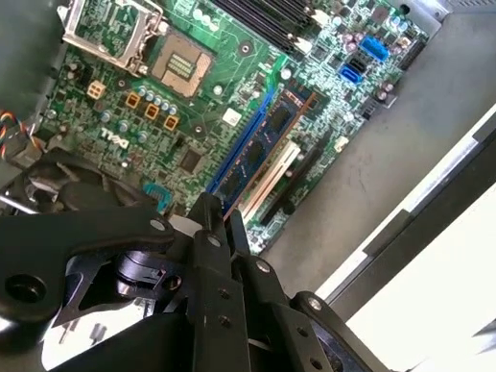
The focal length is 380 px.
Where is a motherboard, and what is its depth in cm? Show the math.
Location: (235, 100)
Endpoints: (60, 14), (349, 140)
Apparent size = √((349 − 60)² + (140 − 14)²) = 315 px
Physical size ≈ 24.9 cm
Distance = focal length × physical size / apparent size = 380 × 24.9 / 315 = 30.0 cm
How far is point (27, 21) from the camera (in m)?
0.239
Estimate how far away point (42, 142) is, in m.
0.321
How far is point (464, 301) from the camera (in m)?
0.437
